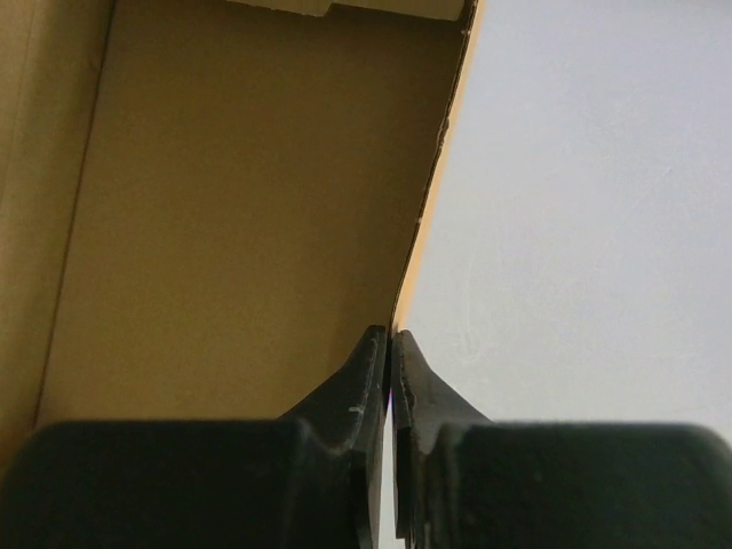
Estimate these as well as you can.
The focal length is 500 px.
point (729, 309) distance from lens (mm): 552
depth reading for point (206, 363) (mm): 189
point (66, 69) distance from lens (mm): 173
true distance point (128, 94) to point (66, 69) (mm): 20
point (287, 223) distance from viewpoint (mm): 178
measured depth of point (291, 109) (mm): 176
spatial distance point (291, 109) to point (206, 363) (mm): 98
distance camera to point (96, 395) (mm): 202
